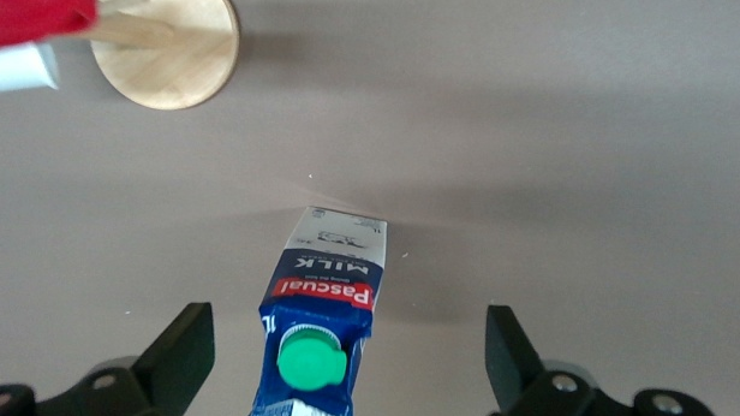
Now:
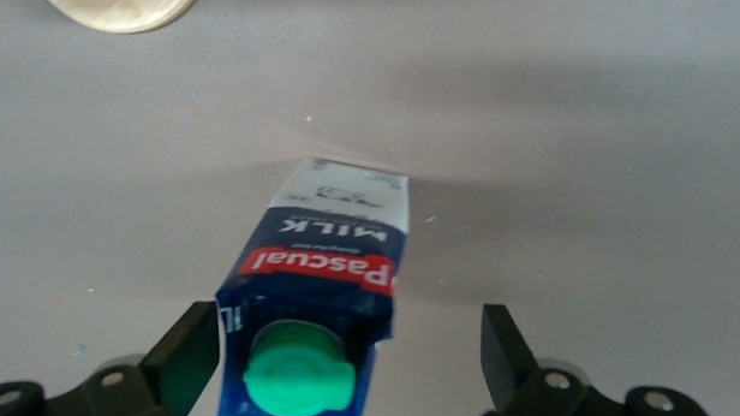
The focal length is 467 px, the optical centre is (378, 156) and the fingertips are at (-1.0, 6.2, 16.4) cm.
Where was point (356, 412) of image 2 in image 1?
[348, 386]
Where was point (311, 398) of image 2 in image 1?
[319, 375]
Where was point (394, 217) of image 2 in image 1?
[375, 255]
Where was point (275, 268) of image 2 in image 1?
[295, 292]
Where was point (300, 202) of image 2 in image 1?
[307, 245]
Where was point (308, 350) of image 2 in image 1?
[317, 344]
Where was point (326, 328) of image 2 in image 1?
[328, 331]
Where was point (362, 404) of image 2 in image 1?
[352, 382]
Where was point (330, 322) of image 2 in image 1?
[331, 327]
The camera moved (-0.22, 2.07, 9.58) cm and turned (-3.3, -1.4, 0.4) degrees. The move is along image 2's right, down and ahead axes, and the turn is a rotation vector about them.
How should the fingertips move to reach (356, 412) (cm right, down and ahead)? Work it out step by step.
In image 1: (348, 386)
Lens distortion: small
With the camera's turn undone = (348, 386) rotated by (3.3, 1.4, -0.4) degrees = (362, 353)
Parallax in y = 353 - 412 = -59 px
Pixels from centre = 353 - 156 = 197 px
Depth = (focal length × move down - pixels from centre × move ahead) / parallax = (467 × 2.07 - 197 × 9.58) / (-59) = (966.69 - 1887.26) / (-59) = -920.57 / (-59) = 15.6 cm
Right of the camera = (x - centre x) × depth / focal length = (356 - 378) × 15.6 / 467 = -0.7 cm
Down from the camera = (y - centre y) × depth / focal length = (412 - 156) × 15.6 / 467 = 8.6 cm
Offset = (right, down, depth) - fingertips = (-0.7, 8.6, 15.6) - (-1.0, 6.2, 16.4) = (0.3, 2.4, -0.8) cm
Between the fingers? no
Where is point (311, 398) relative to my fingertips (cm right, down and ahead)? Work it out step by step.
In image 1: (319, 375)
Lens distortion: small
With the camera's turn undone = (319, 375) rotated by (3.3, 1.4, -0.4) degrees = (333, 343)
Parallax in y = 343 - 398 = -55 px
Pixels from centre = 343 - 156 = 187 px
Depth = (focal length × move down - pixels from centre × move ahead) / parallax = (467 × 2.07 - 187 × 9.58) / (-55) = (966.69 - 1791.46) / (-55) = -824.77 / (-55) = 15.0 cm
Right of the camera = (x - centre x) × depth / focal length = (311 - 378) × 15.0 / 467 = -2.2 cm
Down from the camera = (y - centre y) × depth / focal length = (398 - 156) × 15.0 / 467 = 7.8 cm
Offset = (right, down, depth) - fingertips = (-2.2, 7.8, 15.0) - (-1.0, 6.2, 16.4) = (-1.2, 1.6, -1.4) cm
Between the fingers? maybe
